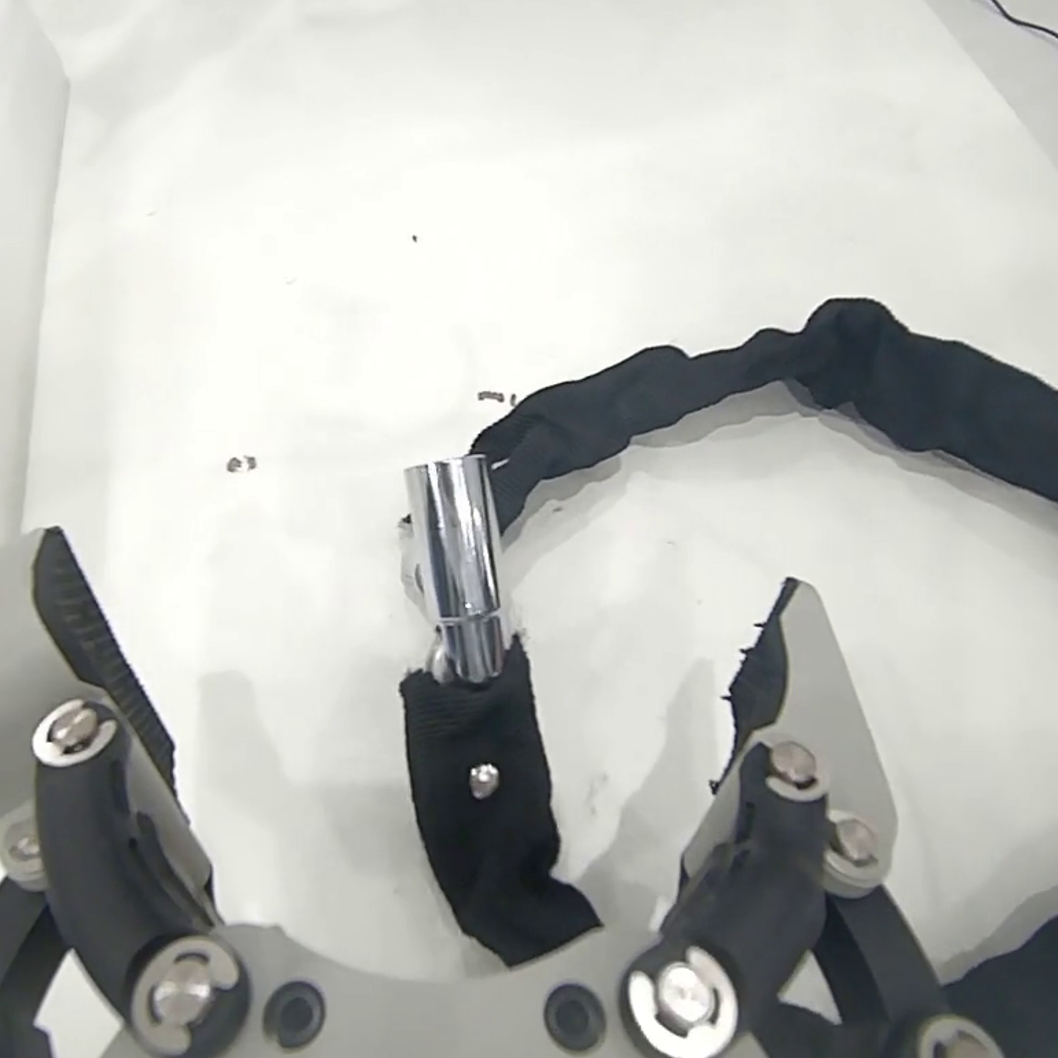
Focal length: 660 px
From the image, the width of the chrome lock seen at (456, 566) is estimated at 1.8 cm.
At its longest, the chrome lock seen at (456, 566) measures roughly 4.7 cm.
